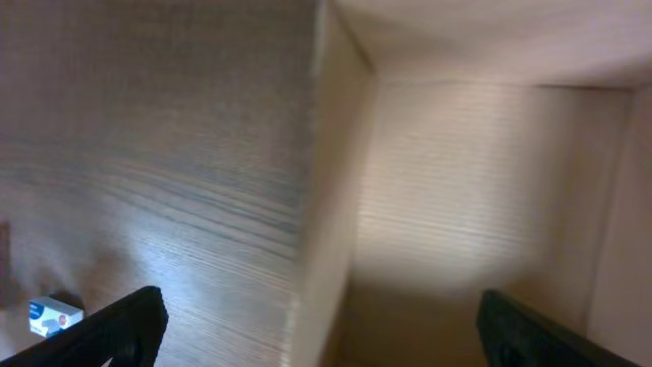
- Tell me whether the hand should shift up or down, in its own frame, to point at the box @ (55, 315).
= down
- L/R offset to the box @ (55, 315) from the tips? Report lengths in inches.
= left 9.3
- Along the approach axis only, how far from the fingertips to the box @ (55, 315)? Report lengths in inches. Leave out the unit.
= 5.5
